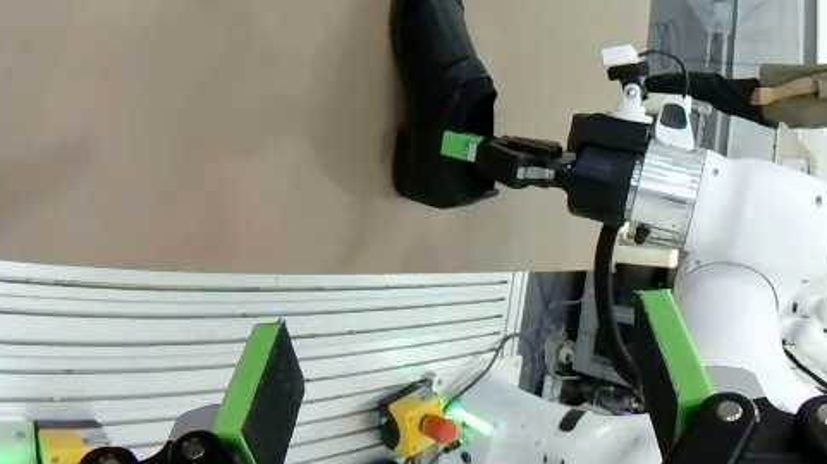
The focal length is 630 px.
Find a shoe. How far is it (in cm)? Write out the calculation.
Position in the image: (449, 91)
Endpoints: (400, 73), (486, 71)
Size in the image = √((486 − 400)² + (73 − 71)²) = 86 px
Real size ≈ 8.5 cm
Depth = focal length × real size / size in the image = 630 × 8.5 / 86 = 62.3 cm
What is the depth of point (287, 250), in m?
0.545
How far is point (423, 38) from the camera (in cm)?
59.6
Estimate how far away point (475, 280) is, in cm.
98.4
